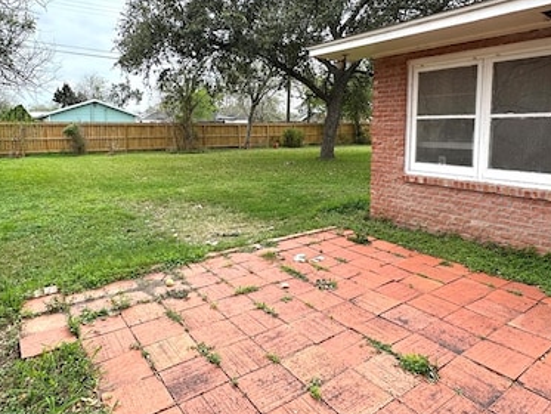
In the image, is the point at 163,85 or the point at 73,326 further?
the point at 163,85

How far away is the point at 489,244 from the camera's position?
385 centimetres

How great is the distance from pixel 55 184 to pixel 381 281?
7402mm

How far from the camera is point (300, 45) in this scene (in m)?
10.5

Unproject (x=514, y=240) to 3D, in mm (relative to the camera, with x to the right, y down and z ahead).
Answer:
(2256, 285, 3683)

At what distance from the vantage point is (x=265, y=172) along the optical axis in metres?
9.95

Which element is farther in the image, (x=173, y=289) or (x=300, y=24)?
(x=300, y=24)

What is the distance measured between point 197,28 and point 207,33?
2.15 feet

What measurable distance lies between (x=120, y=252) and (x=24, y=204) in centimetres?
323

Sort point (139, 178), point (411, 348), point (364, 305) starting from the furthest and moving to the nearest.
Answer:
point (139, 178), point (364, 305), point (411, 348)

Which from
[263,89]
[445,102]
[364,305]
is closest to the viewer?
[364,305]

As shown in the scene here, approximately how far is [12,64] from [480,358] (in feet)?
23.1

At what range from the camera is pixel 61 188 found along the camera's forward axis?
7.51 m

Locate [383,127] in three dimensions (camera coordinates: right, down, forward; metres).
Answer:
(1.32, -1.00, 4.62)

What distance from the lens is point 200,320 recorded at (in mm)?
2582

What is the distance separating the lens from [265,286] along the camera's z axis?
10.1 feet

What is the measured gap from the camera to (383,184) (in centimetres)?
478

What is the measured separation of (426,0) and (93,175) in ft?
30.2

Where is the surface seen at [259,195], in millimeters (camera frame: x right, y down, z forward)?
(-296, -243, 6787)

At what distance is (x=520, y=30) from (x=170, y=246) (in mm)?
3926

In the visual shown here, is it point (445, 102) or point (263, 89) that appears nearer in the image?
point (445, 102)

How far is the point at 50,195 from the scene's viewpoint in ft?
22.1

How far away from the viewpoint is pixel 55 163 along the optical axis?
11734mm
